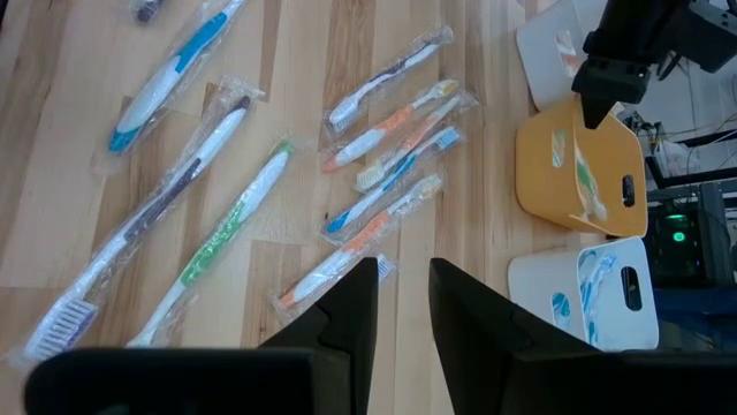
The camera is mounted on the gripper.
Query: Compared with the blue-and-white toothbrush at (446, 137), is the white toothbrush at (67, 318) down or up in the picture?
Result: down
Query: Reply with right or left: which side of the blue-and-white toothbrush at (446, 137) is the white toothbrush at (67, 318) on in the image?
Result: left
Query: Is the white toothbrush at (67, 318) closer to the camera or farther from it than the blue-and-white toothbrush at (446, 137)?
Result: closer
